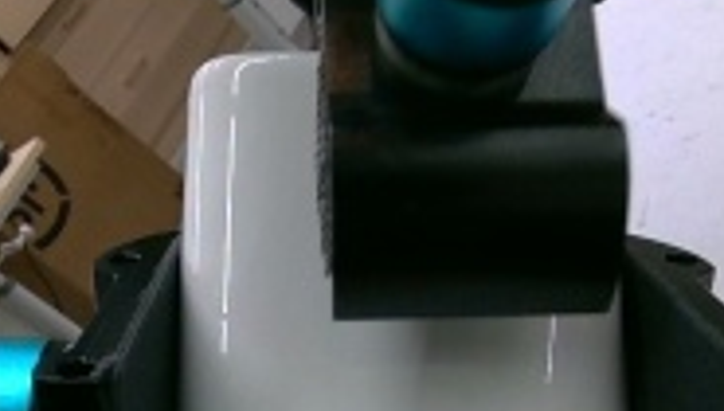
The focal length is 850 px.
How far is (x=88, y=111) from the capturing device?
272.3 cm

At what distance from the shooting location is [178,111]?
10.043 ft

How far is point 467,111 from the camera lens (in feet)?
0.25

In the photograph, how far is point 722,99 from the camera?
1.187 ft

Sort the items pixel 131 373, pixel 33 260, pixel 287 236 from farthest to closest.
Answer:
pixel 33 260 → pixel 287 236 → pixel 131 373

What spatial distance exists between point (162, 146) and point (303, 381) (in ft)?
9.81

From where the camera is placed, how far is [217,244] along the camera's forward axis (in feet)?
0.31

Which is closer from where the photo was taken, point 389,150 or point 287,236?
point 389,150

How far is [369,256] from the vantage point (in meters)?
0.08

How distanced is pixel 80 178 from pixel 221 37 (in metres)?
0.89

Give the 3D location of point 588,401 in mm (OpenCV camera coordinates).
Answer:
(24, 21, 91)

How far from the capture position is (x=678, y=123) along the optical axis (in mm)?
370

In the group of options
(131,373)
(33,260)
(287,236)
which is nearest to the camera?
(131,373)

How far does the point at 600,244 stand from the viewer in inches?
2.99

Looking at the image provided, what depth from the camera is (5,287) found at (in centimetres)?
198.1

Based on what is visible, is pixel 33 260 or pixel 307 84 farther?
pixel 33 260

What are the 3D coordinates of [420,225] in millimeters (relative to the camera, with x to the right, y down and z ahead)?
(5, 2, 75)

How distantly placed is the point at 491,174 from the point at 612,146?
11 mm

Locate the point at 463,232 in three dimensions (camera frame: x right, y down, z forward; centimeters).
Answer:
(0.9, 0.2, 7.5)

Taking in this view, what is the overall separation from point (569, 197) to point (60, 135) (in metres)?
2.73

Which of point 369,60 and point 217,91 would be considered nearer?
point 369,60

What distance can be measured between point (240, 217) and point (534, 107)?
0.116 feet
